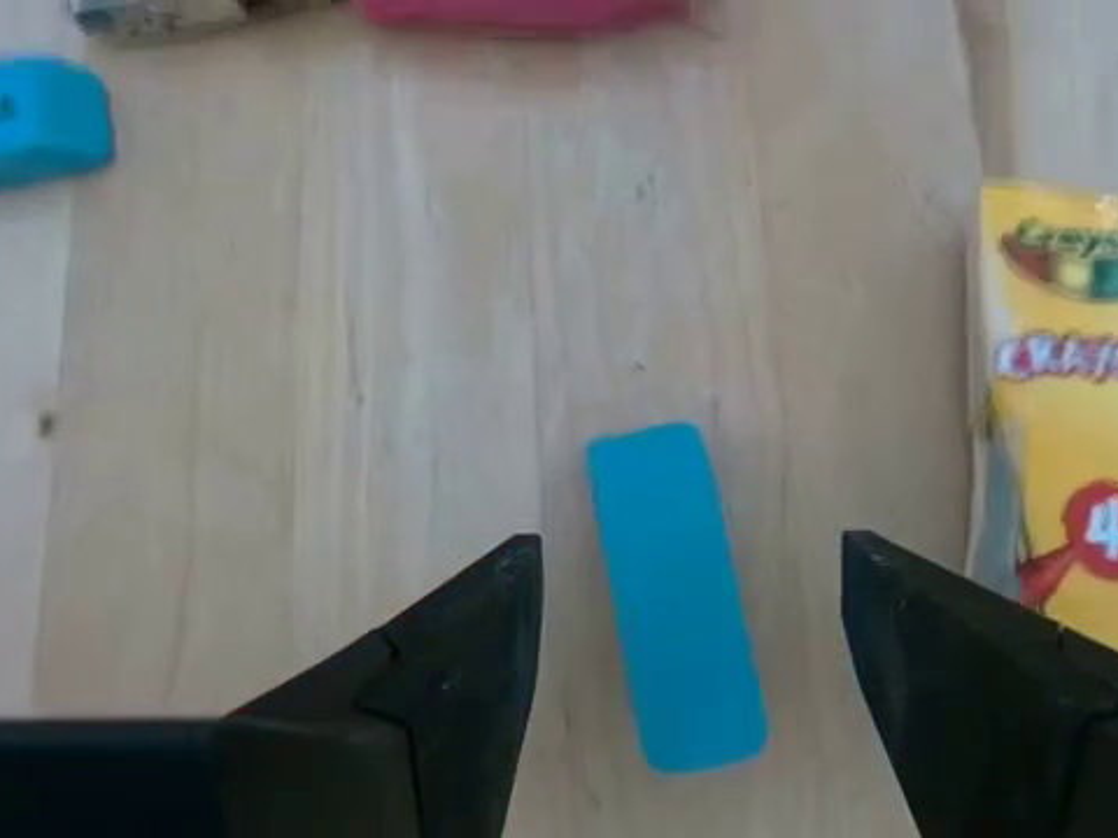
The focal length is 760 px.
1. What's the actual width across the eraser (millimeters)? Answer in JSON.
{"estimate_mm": 22}
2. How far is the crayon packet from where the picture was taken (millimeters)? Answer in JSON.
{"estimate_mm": 130}
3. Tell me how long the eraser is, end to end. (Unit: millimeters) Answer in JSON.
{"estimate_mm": 61}
